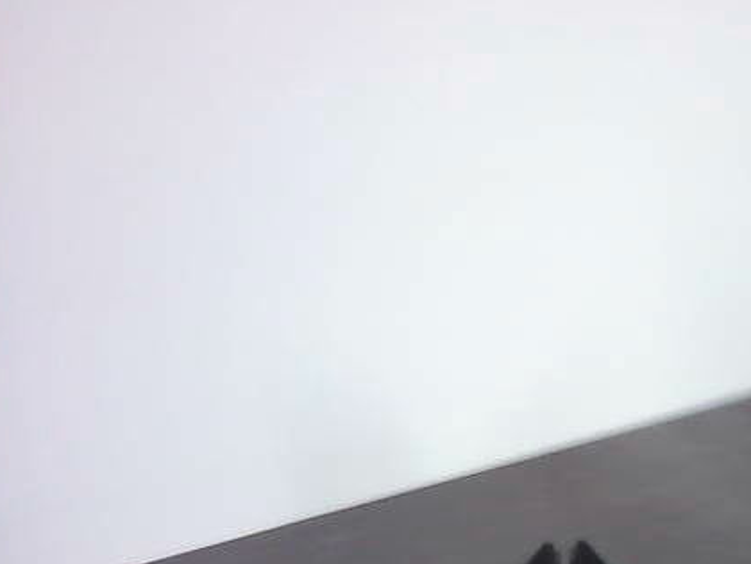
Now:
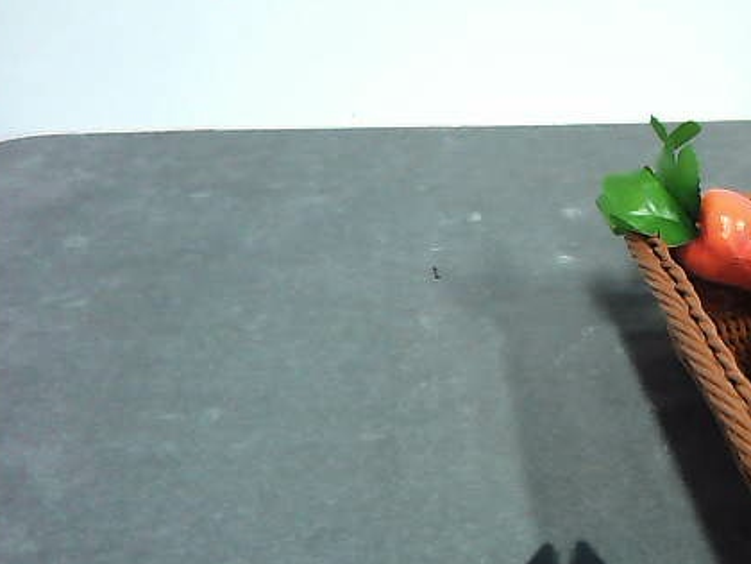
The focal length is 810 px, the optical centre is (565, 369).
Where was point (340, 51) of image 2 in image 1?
[208, 484]
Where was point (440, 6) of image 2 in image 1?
[300, 424]
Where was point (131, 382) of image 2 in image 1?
out of view
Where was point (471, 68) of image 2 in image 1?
[339, 464]
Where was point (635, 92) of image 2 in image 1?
[499, 441]
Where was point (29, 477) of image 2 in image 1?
out of view
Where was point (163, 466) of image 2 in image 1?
out of view
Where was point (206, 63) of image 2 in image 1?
[73, 530]
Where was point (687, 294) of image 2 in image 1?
out of view
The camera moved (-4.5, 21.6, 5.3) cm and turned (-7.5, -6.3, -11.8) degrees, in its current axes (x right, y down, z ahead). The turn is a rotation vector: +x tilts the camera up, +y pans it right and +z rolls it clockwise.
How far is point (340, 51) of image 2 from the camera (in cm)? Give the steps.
Match in image 1: (208, 484)
Lens distortion: small
With the camera's turn undone = (208, 484) rotated by (7.5, 6.3, 11.8) degrees = (306, 312)
Shift in y = 312 - 51 = 261 px
Pixels from centre = 312 - 369 = -57 px
Depth = (focal length * move down - pixels from centre * move ahead) / shift = (810 * 21.6 - (-57) * 5.3) / 261 = (17496 - (-302.1)) / 261 = 17798.1 / 261 = 68.2 cm
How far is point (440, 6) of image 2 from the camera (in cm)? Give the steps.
Match in image 1: (300, 424)
Lens distortion: small
With the camera's turn undone = (300, 424) rotated by (7.5, 6.3, 11.8) degrees = (400, 273)
Shift in y = 273 - 6 = 267 px
Pixels from centre = 273 - 369 = -96 px
Depth = (focal length * move down - pixels from centre * move ahead) / shift = (810 * 21.6 - (-96) * 5.3) / 267 = (17496 - (-508.8)) / 267 = 18004.8 / 267 = 67.4 cm
